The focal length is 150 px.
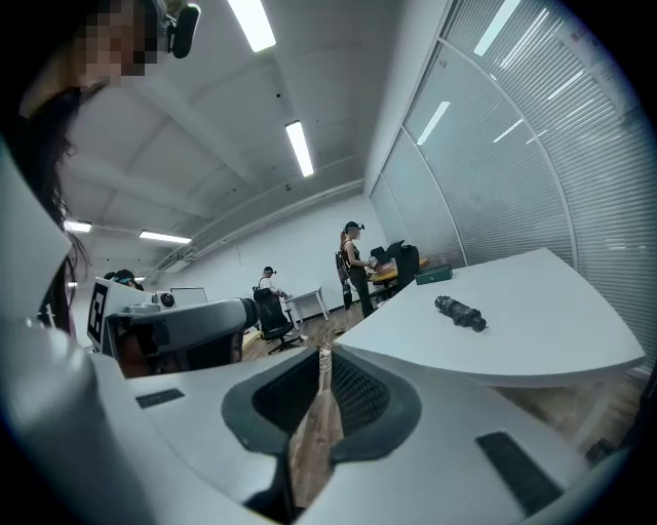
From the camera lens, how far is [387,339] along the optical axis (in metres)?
0.55

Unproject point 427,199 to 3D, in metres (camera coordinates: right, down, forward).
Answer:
(1.169, -0.786, 1.591)

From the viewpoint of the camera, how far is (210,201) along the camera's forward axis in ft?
9.69

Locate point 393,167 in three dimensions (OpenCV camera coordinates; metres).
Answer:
(0.947, -1.441, 1.973)

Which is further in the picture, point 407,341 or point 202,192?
point 202,192

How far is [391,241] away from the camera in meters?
3.17

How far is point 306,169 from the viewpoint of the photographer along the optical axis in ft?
7.60

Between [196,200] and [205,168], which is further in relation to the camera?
[196,200]

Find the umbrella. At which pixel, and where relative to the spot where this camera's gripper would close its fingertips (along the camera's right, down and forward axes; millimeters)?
[460, 312], offset (437, 102, 304)

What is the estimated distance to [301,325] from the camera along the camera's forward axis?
3416mm

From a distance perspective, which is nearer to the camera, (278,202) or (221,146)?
(221,146)

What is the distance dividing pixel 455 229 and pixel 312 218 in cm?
296.6

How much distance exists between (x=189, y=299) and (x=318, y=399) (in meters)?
2.69

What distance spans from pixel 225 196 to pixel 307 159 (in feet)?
7.55

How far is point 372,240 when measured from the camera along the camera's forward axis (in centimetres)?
353.1

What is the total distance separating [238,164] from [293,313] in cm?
343.4

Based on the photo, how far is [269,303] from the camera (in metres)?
2.51

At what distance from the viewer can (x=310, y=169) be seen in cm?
234.8
